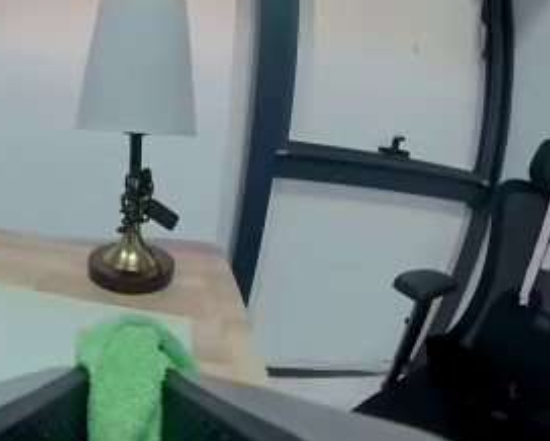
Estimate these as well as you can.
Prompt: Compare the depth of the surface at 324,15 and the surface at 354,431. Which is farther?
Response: the surface at 324,15

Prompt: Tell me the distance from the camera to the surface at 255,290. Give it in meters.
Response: around 1.036m

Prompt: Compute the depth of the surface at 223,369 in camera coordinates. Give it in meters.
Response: around 0.285m

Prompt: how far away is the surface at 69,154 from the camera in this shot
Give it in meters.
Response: around 0.750m

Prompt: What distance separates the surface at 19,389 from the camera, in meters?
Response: around 0.056m

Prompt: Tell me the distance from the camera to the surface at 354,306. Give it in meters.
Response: around 1.190m

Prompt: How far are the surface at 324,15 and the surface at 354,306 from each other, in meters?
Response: around 0.955m

